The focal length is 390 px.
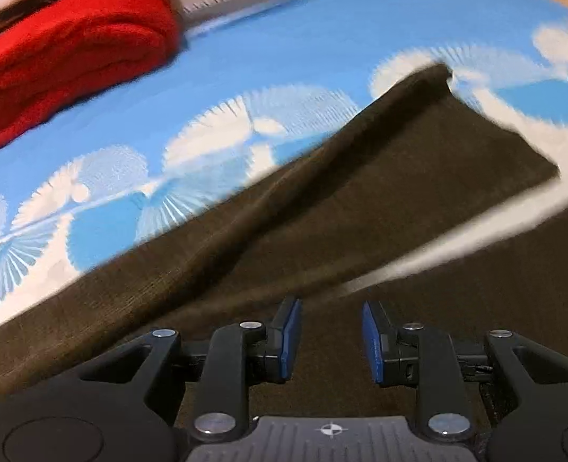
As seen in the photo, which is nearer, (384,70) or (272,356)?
(272,356)

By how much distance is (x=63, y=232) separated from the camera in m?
0.498

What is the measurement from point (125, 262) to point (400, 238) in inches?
10.75

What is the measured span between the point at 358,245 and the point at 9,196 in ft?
2.212

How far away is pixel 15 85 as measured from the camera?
0.740 metres

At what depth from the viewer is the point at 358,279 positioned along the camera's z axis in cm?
32.0

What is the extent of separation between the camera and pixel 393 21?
693mm

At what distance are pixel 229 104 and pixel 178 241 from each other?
0.294 meters

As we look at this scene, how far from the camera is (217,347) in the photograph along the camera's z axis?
0.089 m

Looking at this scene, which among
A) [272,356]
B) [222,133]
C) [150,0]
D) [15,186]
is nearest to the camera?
[272,356]

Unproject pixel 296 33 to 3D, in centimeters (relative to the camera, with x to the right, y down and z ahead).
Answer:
(1.7, -40.8, 75.3)

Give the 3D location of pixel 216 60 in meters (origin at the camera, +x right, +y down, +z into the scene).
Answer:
(-0.148, -0.349, 0.761)

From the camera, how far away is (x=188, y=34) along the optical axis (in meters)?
0.953

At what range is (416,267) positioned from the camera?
31.1 cm

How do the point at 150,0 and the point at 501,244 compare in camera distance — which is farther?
the point at 150,0

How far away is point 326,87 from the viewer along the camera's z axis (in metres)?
0.562

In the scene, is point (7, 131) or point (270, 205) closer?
point (270, 205)

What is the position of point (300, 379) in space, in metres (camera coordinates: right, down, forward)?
(0.010, 0.107, 0.272)

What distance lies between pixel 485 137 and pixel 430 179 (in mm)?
95

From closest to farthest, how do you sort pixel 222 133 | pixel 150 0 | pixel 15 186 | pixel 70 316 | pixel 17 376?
pixel 17 376, pixel 70 316, pixel 222 133, pixel 15 186, pixel 150 0

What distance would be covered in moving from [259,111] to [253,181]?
168 millimetres

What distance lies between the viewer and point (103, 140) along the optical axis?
25.71 inches

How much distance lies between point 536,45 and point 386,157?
0.397m
